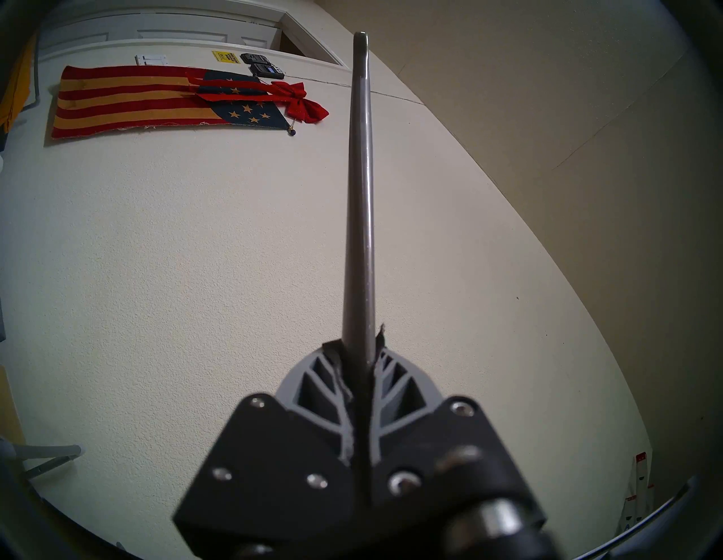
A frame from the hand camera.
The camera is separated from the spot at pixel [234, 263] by 0.591 m.
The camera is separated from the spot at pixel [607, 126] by 1.206 m.
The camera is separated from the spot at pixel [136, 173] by 0.566 m.
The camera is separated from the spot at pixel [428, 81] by 1.857 m.
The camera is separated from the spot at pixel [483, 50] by 1.523 m.
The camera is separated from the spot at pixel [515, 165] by 1.649 m.
